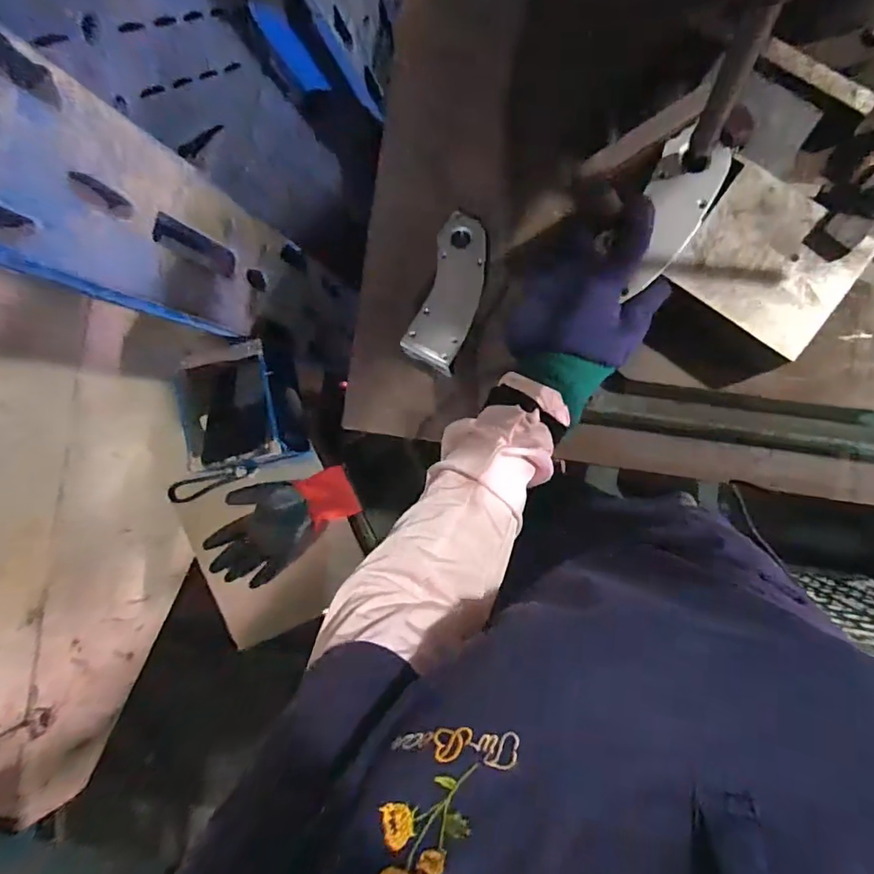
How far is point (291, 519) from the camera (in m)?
0.720
